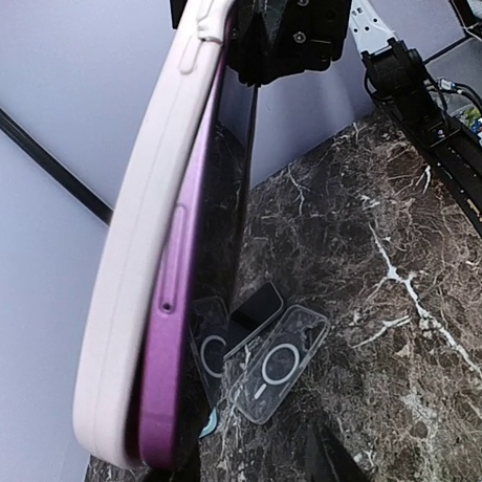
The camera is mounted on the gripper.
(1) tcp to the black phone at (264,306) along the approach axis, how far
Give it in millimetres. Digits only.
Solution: 368
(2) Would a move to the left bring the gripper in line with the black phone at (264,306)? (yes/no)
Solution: No
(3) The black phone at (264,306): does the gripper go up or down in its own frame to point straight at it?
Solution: down
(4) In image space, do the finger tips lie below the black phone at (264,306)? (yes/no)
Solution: Yes
